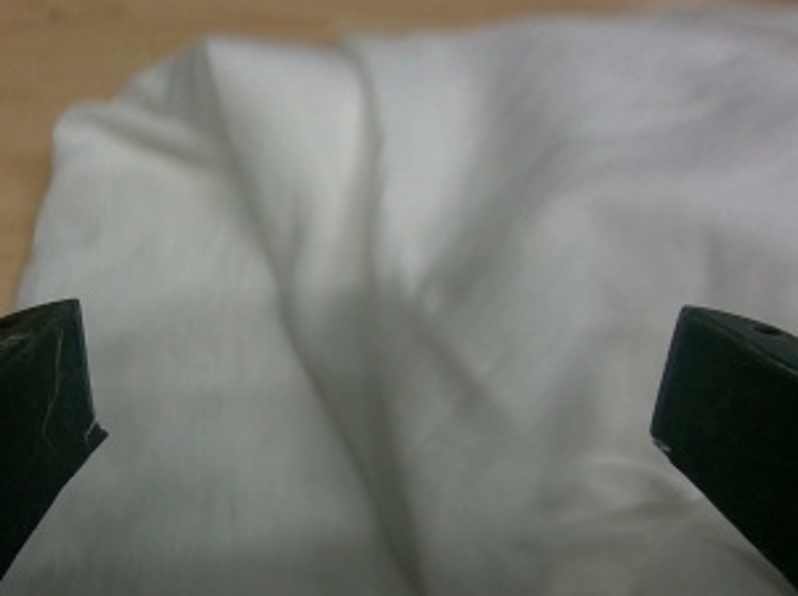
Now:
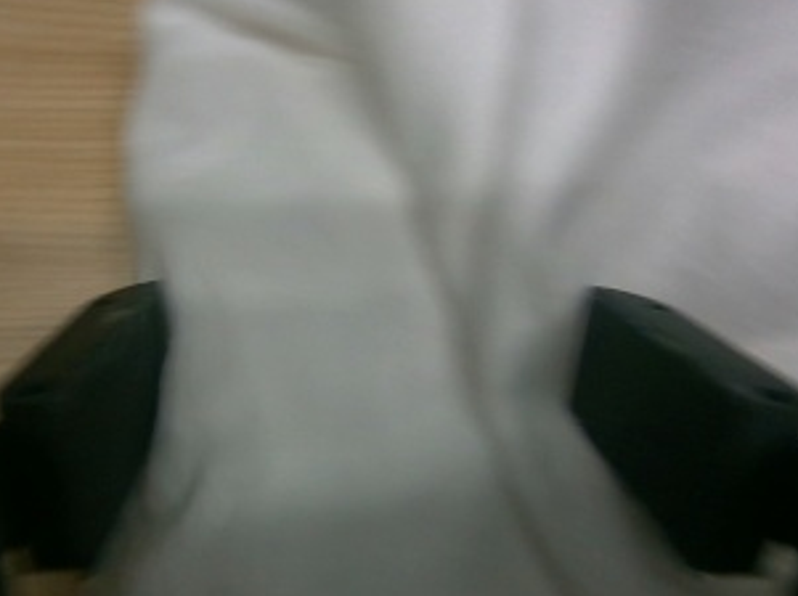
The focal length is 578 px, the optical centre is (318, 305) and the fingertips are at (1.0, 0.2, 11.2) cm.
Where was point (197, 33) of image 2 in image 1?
[100, 147]
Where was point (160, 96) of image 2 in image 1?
[63, 201]
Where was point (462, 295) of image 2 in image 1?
[326, 374]
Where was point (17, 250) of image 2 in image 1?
out of view
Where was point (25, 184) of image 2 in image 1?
out of view
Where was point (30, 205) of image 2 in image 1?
out of view
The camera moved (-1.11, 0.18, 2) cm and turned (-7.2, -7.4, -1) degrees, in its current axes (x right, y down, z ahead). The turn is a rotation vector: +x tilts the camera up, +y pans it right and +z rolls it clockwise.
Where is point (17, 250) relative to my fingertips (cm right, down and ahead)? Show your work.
Match in image 1: out of view, so can't triangulate
Depth ≈ 11.7 cm
Right of the camera = (x - centre x) × depth / focal length = (17 - 318) × 11.7 / 578 = -6.1 cm
Down from the camera = (y - centre y) × depth / focal length = (250 - 305) × 11.7 / 578 = -1.1 cm
Offset = (right, down, depth) - fingertips = (-6.1, -1.1, 11.7) - (1.0, 0.2, 11.2) = (-7.1, -1.3, 0.5) cm
Between the fingers? no
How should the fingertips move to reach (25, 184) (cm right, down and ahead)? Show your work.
Match in image 1: out of view, so can't triangulate
Depth ≈ 12.1 cm
Right of the camera = (x - centre x) × depth / focal length = (25 - 318) × 12.1 / 578 = -6.1 cm
Down from the camera = (y - centre y) × depth / focal length = (184 - 305) × 12.1 / 578 = -2.5 cm
Offset = (right, down, depth) - fingertips = (-6.1, -2.5, 12.1) - (1.0, 0.2, 11.2) = (-7.1, -2.7, 0.9) cm
Between the fingers? no
